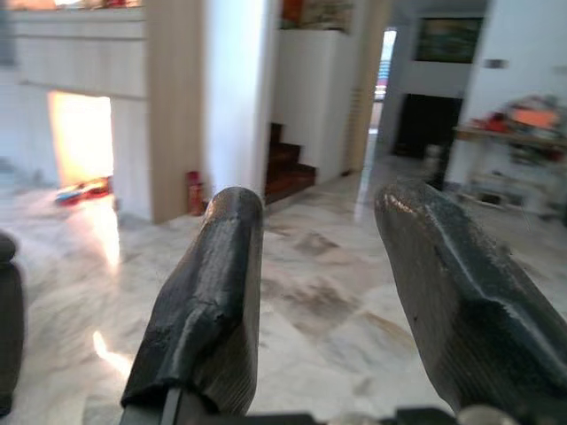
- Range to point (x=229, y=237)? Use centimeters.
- 6.8 cm
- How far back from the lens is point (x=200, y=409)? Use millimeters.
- 64 mm
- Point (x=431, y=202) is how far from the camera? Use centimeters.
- 7.7 cm
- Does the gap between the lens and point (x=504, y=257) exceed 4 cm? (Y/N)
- Y
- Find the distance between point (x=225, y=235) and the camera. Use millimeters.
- 69 mm
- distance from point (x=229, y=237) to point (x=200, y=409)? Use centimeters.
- 3.1 cm
